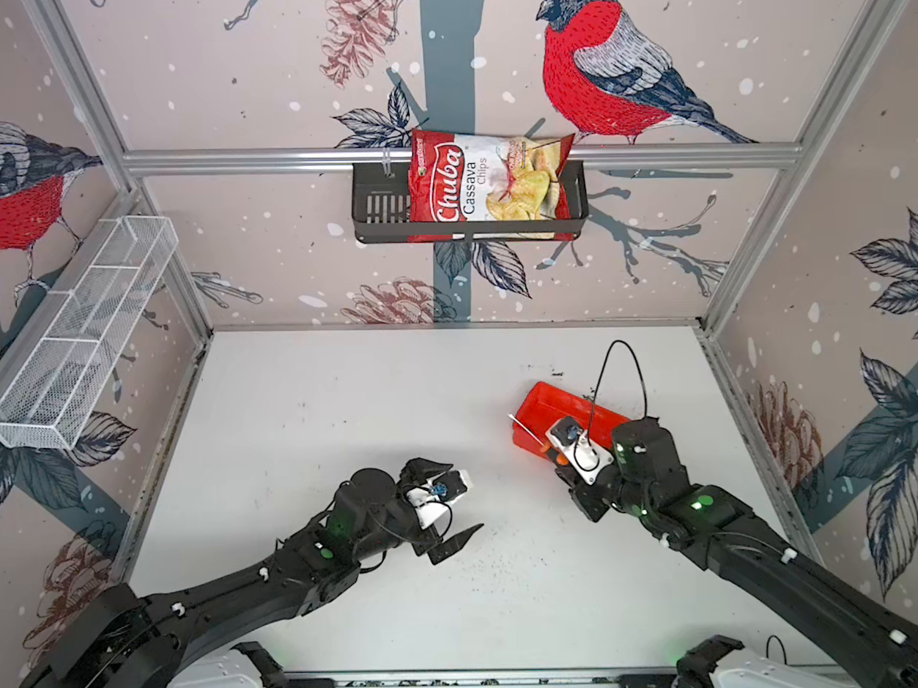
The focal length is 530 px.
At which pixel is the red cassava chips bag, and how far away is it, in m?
(453, 176), 0.892 m
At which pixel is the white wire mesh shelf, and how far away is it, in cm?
(81, 329), 79.8 cm
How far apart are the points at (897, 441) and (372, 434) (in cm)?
84.6
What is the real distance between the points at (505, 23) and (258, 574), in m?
0.852
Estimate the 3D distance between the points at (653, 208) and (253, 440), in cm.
91.5
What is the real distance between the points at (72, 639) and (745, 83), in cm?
115.7
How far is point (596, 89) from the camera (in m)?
0.894
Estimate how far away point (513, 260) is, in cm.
115.7
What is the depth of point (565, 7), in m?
0.804
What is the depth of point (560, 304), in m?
1.235
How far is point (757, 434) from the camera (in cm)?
109.9
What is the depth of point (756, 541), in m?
0.535
